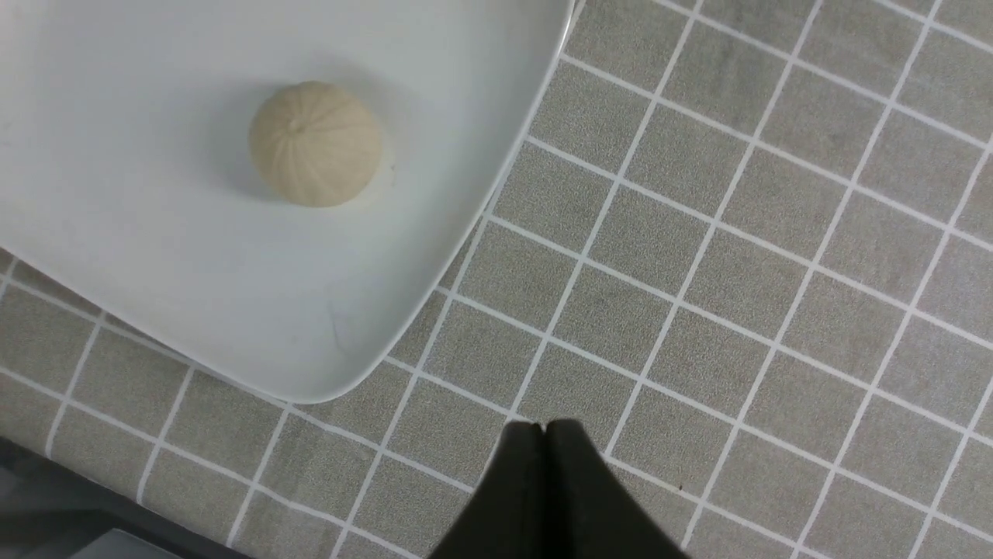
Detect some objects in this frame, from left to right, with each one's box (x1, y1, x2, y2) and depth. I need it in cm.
white plastic tray: [0, 0, 573, 402], 32.7 cm
beige round ball: [248, 82, 383, 207], 28.7 cm

